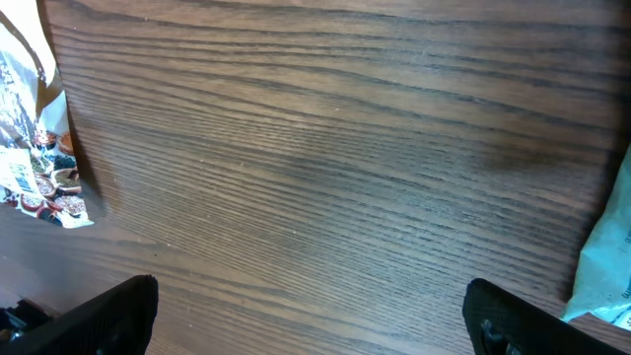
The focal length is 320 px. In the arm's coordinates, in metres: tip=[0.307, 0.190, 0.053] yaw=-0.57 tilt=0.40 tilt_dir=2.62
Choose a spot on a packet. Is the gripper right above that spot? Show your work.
Packet: at (40, 182)
Going straight down, the gripper lands at: (366, 199)
Offset right in the image ≈ -0.217 m
Offset up in the image ≈ -0.025 m (measured in the arm's xy plane; from this camera angle, the point appears above the landing spot)
Image right, in the arm's axes = (cos(yaw), sin(yaw)) = (cos(-0.57), sin(-0.57)) = (0.842, -0.540)
Image up, in the arm's axes = (-sin(yaw), cos(yaw)) = (0.540, 0.842)
Move = offset right × image right + offset up × image up = -0.217 × (0.842, -0.540) + (-0.025) × (0.540, 0.842) = (-0.196, 0.096) m
Goal = tip + move = (0.307, 0.190) + (-0.196, 0.096) = (0.111, 0.286) m
Distance to move = √((-0.196)² + 0.096²) = 0.218 m
Lined up (within 0.02 m)? 0.218 ≥ 0.02, so no
